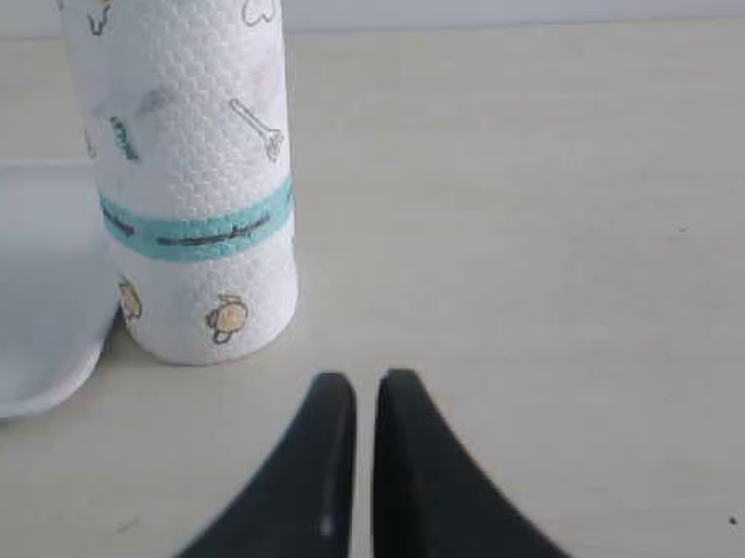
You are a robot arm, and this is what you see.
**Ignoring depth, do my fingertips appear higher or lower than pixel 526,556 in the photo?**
The fingertips are higher in the photo.

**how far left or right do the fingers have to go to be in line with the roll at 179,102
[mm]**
Just about 68mm to the left.

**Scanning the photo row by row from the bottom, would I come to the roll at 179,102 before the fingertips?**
No.

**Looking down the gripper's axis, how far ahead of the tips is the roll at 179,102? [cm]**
Estimated 19.1cm.

